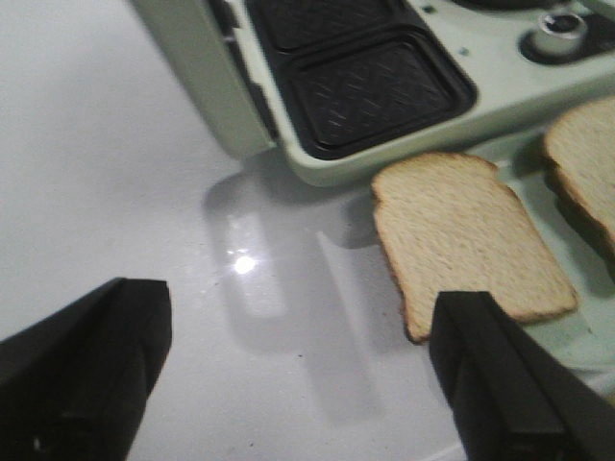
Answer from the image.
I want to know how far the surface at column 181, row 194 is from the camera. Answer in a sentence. The distance between the lens and the surface at column 181, row 194 is 0.412 m.
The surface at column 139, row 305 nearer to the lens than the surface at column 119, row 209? Yes
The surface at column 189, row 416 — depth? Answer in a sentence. Judging by eye, the surface at column 189, row 416 is 0.306 m from the camera.
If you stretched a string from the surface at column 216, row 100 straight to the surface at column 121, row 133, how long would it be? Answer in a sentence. The surface at column 121, row 133 lies at a distance from the surface at column 216, row 100 of about 0.252 m.
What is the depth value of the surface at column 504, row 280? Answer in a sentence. The range from the camera to the surface at column 504, row 280 is 0.305 m.
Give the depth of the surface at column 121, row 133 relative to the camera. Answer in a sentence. From the viewpoint of this photo, the surface at column 121, row 133 is 0.467 m away.
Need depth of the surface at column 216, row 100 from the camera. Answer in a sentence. The depth of the surface at column 216, row 100 is 0.255 m.
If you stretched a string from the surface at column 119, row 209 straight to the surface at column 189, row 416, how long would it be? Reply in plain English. Straight-line distance, the surface at column 119, row 209 to the surface at column 189, row 416: 0.191 m.
